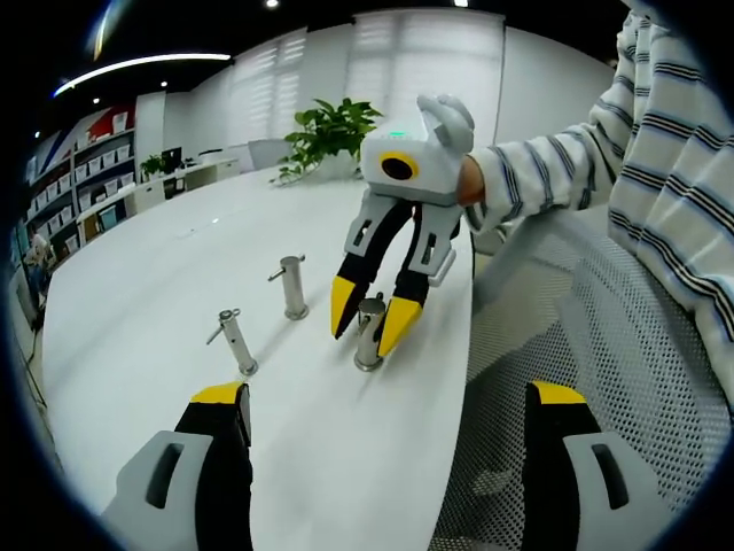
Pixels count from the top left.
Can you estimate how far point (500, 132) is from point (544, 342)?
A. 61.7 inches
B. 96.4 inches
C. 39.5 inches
B.
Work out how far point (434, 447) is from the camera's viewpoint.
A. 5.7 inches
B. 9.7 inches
A.
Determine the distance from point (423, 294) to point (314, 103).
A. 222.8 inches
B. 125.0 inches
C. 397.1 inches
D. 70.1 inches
B.
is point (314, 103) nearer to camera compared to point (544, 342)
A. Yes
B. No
B.
